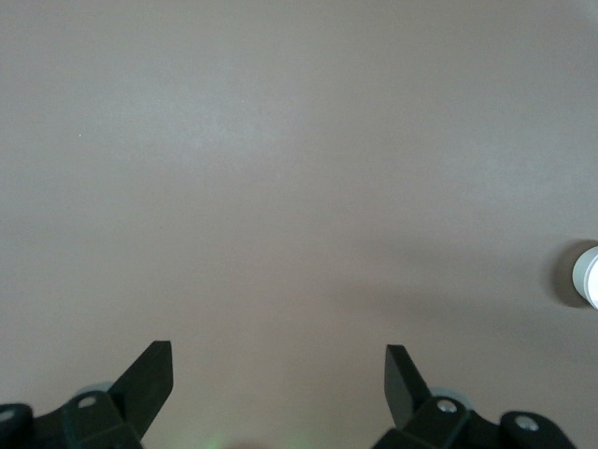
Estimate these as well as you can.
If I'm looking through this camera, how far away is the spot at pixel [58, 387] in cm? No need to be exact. ~67 centimeters
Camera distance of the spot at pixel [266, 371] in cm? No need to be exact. ~65 centimeters
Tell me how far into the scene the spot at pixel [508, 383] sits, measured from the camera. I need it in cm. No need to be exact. ~63 centimeters
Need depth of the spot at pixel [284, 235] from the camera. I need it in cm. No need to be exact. ~62 centimeters
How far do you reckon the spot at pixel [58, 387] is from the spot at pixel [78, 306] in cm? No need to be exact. ~17 centimeters
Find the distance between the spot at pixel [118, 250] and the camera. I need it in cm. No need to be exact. ~64 centimeters
